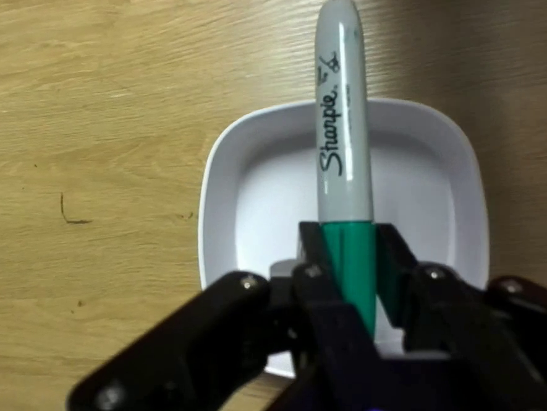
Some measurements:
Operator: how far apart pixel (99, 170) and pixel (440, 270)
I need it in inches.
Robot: Measured point to point, pixel (99, 170) and pixel (440, 270) are 13 inches apart.
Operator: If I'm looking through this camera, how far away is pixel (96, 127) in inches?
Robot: Pixel (96, 127) appears at a camera distance of 15 inches.
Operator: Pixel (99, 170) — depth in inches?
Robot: Pixel (99, 170) has a depth from the camera of 15 inches.
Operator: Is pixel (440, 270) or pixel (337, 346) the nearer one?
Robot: Weighing pixel (440, 270) against pixel (337, 346) for camera distance, the nearer is pixel (337, 346).
